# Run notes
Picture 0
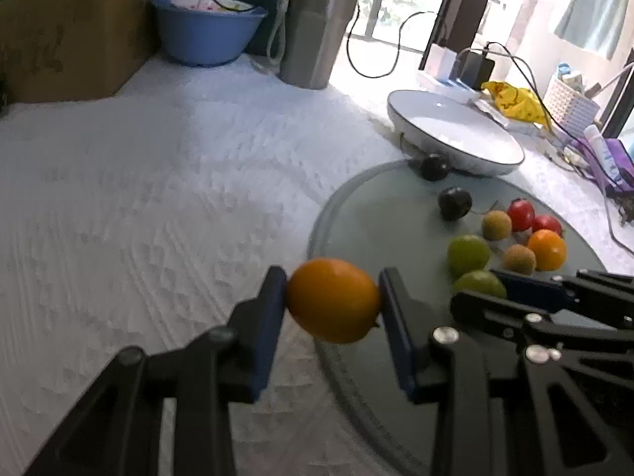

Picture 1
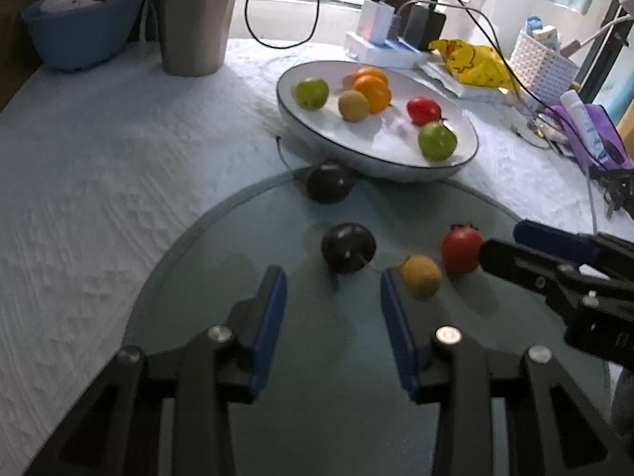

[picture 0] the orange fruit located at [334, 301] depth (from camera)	102 millimetres
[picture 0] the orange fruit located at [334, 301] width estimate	35 millimetres
